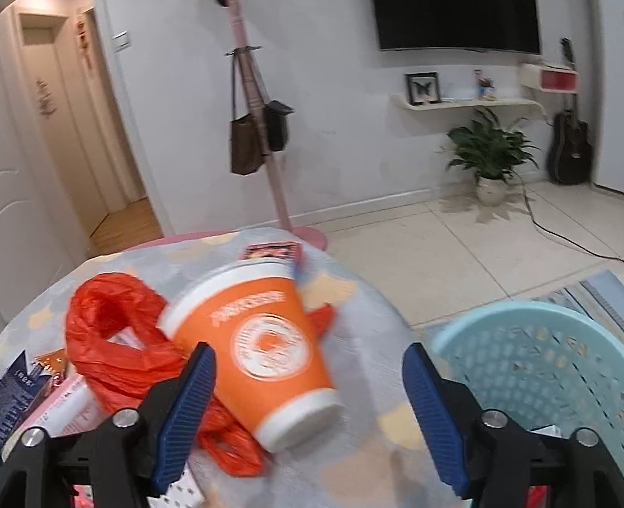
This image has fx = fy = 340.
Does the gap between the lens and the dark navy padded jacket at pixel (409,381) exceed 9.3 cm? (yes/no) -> No dark navy padded jacket in this image.
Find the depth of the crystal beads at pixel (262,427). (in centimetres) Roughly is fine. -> No crystal beads in view.
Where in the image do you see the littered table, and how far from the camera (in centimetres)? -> (368,462), 17 cm
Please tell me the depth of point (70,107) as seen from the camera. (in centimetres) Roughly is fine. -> 241
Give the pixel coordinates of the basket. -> (544,379)
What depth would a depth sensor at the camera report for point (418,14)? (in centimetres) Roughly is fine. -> 136
